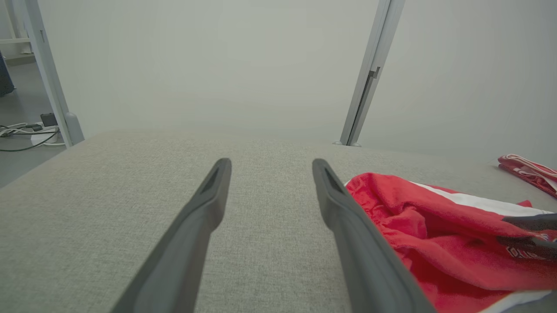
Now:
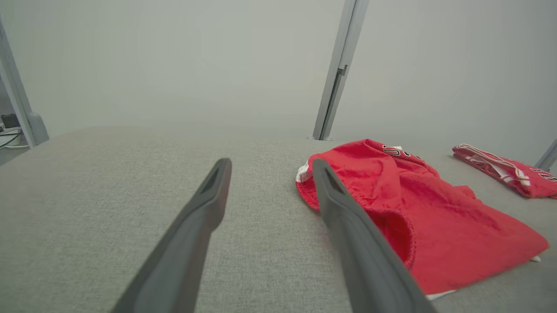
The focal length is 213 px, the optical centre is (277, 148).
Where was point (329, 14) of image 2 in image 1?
[362, 14]
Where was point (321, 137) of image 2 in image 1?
[348, 142]
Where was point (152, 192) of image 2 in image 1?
[186, 197]
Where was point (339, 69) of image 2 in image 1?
[371, 72]
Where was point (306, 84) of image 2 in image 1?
[335, 87]
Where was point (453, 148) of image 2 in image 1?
[499, 159]
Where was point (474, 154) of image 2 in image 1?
[523, 166]
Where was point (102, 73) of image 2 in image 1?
[134, 76]
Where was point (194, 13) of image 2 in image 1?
[225, 16]
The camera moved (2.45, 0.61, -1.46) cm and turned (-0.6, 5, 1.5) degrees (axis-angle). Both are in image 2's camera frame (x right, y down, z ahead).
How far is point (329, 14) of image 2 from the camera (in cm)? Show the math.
In image 1: (362, 14)
Lens distortion: small
Corrected for the turn = (362, 14) rotated by (0.6, -5, -1.5) degrees = (338, 13)
Disparity in x = 338 - 329 = 9 px, too small to triangulate
Depth by eye: about 62.0 cm
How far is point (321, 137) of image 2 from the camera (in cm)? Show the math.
In image 1: (348, 142)
Lens distortion: small
Corrected for the turn = (348, 142) rotated by (0.6, -5, -1.5) degrees = (328, 138)
Disparity in x = 328 - 321 = 7 px, too small to triangulate
Depth by eye: about 82.2 cm
